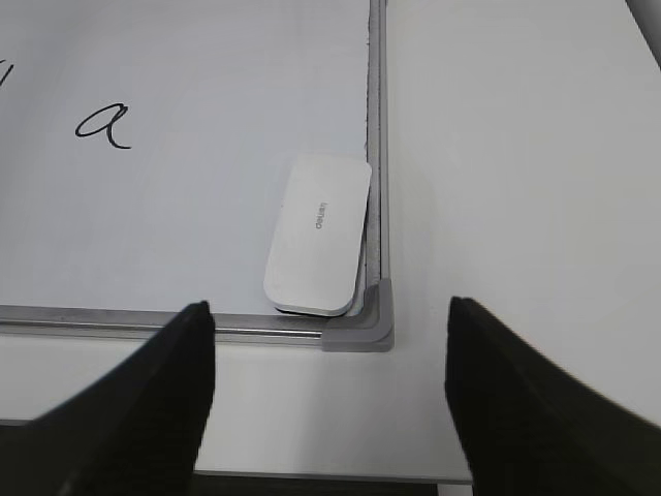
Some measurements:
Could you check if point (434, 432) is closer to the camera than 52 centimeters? Yes
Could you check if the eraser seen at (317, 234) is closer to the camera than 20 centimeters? No
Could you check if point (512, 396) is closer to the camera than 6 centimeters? No
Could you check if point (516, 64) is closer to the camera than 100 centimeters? Yes
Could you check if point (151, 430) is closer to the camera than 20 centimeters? Yes
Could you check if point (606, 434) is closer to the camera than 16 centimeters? Yes
